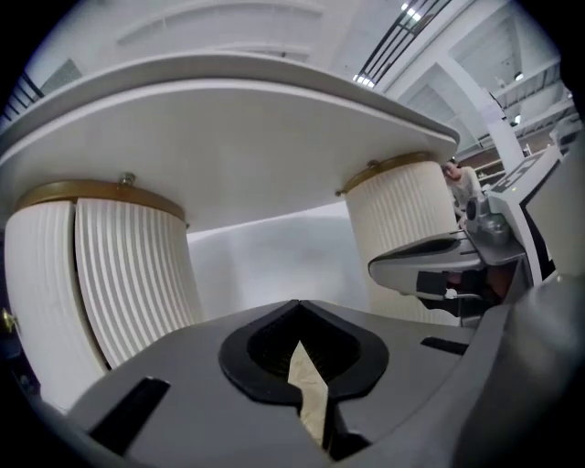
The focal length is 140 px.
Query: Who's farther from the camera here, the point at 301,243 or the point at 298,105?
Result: the point at 301,243
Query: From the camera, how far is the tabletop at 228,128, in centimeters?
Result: It's 11.6 cm away.
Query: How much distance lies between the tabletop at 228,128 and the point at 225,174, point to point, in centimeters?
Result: ~9.2 cm
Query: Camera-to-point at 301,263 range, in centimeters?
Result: It's about 62.4 cm away.
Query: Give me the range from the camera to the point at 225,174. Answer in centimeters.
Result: Depth: 19.6 cm.
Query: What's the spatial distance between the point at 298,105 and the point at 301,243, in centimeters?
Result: Around 55.5 cm, point to point.
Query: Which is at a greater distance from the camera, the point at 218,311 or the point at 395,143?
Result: I think the point at 218,311.
